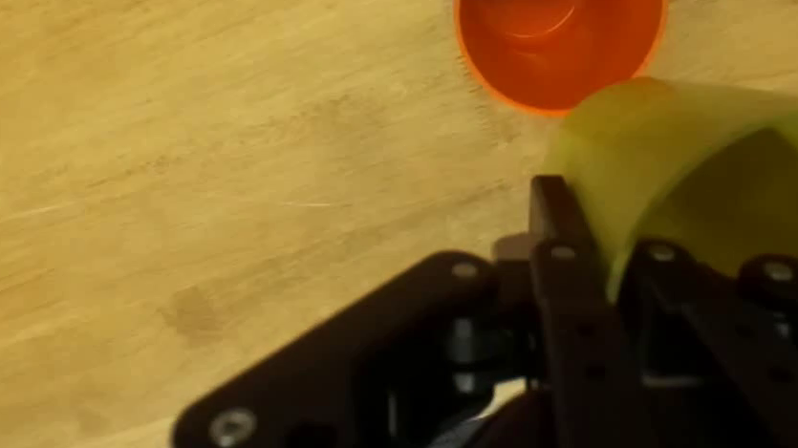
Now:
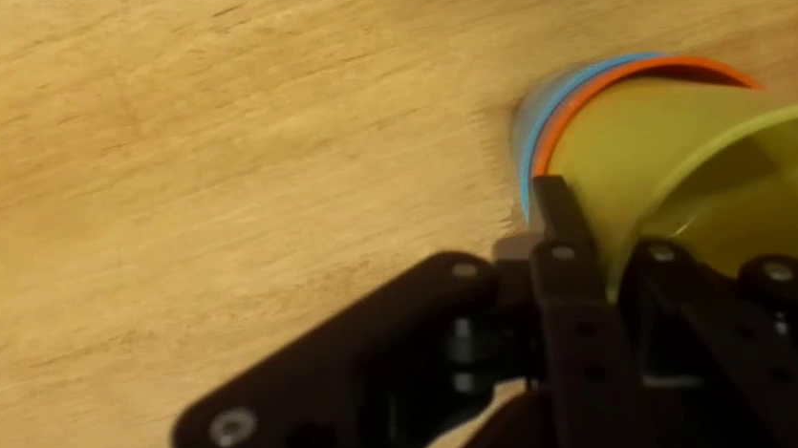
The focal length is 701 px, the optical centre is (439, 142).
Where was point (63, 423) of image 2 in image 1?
[116, 231]
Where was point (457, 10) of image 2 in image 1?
out of view
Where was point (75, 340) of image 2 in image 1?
[119, 164]
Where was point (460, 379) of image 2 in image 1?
on the gripper
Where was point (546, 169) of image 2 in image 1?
moved
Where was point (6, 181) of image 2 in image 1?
[51, 35]
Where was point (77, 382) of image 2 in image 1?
[124, 198]
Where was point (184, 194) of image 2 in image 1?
[195, 41]
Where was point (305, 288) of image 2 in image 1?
[299, 118]
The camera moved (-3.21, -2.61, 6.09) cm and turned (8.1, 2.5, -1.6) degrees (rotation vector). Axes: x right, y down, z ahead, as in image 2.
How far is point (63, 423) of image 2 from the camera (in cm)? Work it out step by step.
In image 1: (116, 231)
Lens distortion: small
Without the rotation = (116, 231) rotated by (-8.1, -2.5, 1.6) degrees = (64, 327)
Shift in y = 327 - 423 = -96 px
Pixels from centre = 327 - 142 = 185 px
Depth = (focal length * move down - pixels from centre * move ahead) / shift = (701 * (-2.61) - 185 * 6.09) / (-96) = (-1829.61 - 1126.65) / (-96) = -2956.26 / (-96) = 30.8 cm
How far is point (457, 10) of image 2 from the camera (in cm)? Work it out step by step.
In image 1: out of view, so can't triangulate
Depth ≈ 28.5 cm
